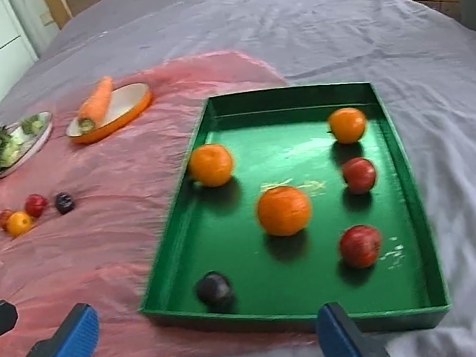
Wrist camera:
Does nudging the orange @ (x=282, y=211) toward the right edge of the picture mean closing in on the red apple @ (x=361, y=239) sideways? yes
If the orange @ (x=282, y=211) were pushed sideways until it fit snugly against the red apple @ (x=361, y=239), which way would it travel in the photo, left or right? right
